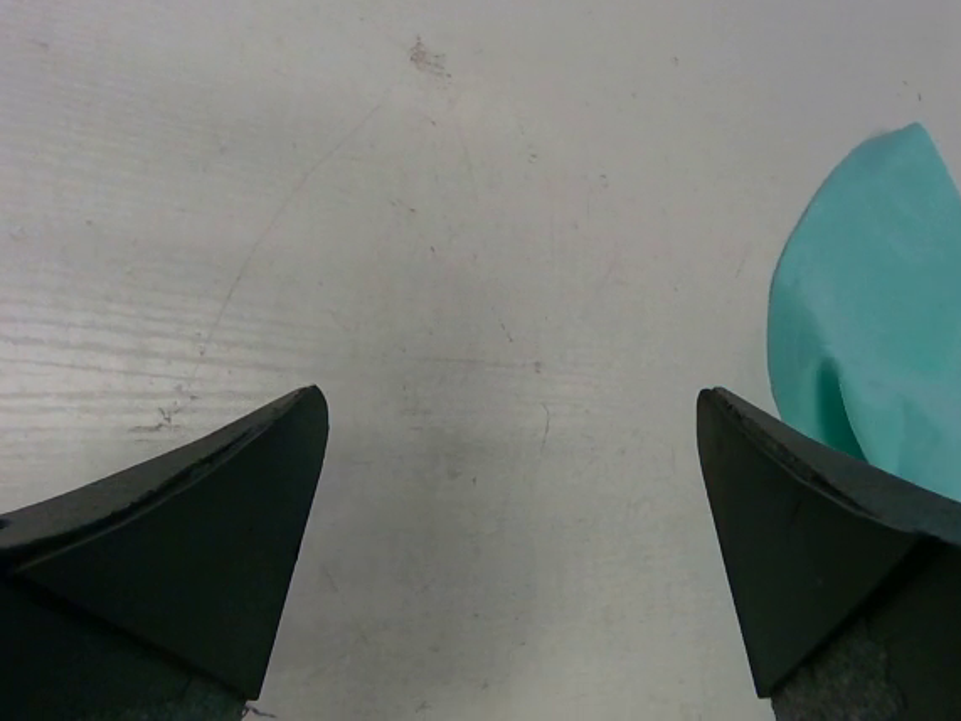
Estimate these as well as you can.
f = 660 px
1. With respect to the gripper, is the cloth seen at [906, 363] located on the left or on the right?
right
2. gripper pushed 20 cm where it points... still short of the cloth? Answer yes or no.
No
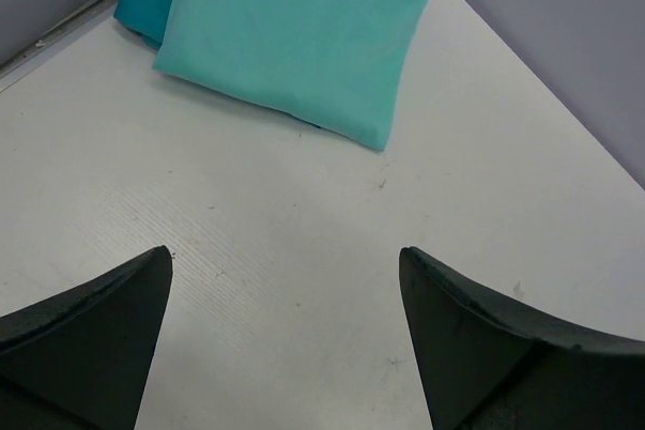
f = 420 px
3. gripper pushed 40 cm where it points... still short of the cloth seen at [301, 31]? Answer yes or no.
No
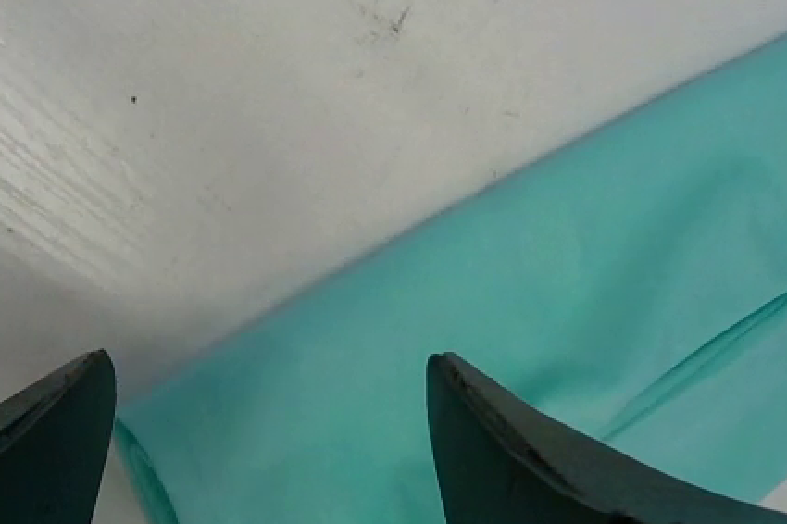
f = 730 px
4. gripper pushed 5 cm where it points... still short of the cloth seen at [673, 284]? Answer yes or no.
Yes
